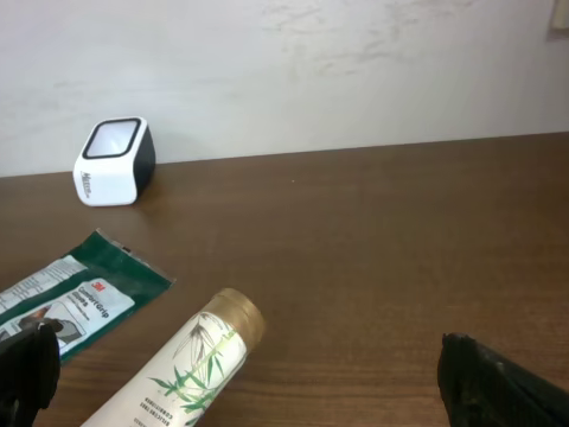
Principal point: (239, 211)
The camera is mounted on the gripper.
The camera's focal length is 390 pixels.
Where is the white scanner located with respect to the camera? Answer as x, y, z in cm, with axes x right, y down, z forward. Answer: [-16.8, -6.9, 51.6]
